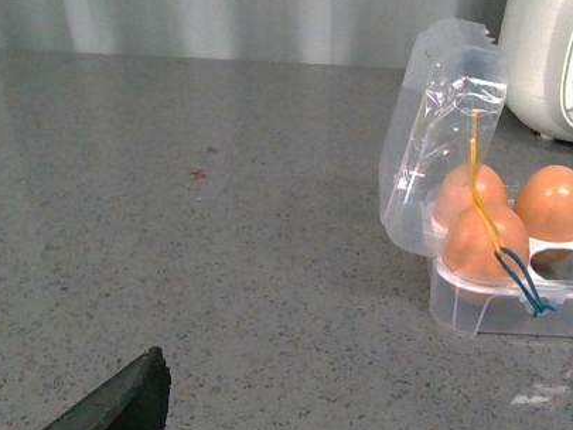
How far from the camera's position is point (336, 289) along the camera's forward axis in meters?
0.306

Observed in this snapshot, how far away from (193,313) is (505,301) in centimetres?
15.4

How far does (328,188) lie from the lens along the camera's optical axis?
1.368ft

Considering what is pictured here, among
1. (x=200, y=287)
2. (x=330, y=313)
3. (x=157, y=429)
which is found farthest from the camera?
(x=200, y=287)

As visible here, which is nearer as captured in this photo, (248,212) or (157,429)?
(157,429)

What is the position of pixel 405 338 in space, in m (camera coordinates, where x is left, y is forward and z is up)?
(-0.058, 0.269, -0.060)

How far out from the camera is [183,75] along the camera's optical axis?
69.5cm

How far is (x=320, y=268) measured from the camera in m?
0.325

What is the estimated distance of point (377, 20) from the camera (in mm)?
707

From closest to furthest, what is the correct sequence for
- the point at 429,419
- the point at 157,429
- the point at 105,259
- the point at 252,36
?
the point at 157,429 → the point at 429,419 → the point at 105,259 → the point at 252,36

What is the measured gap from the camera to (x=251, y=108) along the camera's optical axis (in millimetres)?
588

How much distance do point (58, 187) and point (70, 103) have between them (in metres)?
0.200

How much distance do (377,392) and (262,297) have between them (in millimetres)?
87

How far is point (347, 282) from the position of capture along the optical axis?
31.1cm

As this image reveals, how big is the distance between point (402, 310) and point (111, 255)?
0.566 feet

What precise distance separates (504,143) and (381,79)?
23.3 cm

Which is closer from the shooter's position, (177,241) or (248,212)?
(177,241)

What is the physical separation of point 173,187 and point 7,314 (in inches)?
6.15

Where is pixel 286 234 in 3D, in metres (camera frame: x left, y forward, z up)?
(-0.001, 0.358, -0.012)

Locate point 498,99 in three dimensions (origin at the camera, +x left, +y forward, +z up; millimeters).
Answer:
(-84, 220, 46)

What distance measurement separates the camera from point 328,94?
63.7 cm

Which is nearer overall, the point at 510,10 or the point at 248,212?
the point at 248,212

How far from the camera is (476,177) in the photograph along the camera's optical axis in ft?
0.815
